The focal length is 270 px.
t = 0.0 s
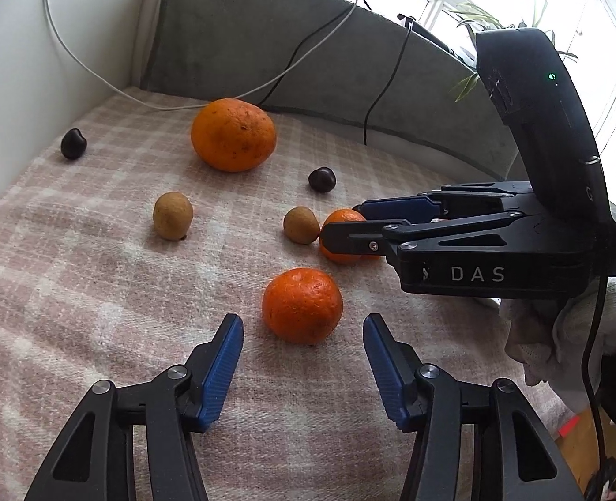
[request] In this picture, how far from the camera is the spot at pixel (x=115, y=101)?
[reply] It's about 24.3 cm away.
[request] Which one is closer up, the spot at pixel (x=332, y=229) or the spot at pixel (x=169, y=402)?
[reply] I'd say the spot at pixel (x=169, y=402).
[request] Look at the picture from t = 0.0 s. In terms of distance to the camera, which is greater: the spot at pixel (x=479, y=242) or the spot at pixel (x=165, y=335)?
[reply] It would be the spot at pixel (x=165, y=335).
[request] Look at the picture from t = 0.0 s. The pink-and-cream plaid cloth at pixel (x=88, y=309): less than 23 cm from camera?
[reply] Yes.
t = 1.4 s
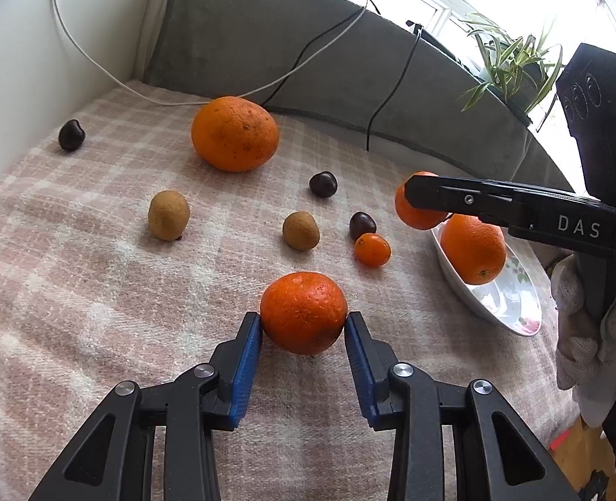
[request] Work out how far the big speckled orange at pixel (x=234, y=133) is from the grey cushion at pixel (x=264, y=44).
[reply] Somewhere around 20.5 cm.
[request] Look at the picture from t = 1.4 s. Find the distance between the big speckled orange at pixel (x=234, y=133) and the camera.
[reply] The camera is 18.3 cm from the big speckled orange at pixel (x=234, y=133).
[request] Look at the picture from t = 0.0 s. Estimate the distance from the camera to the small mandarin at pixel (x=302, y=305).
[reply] I'd say 12.1 cm.
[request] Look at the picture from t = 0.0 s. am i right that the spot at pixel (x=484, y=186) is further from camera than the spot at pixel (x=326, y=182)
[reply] No.
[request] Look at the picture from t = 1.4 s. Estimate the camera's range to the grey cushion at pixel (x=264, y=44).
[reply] The depth is 27.6 cm.
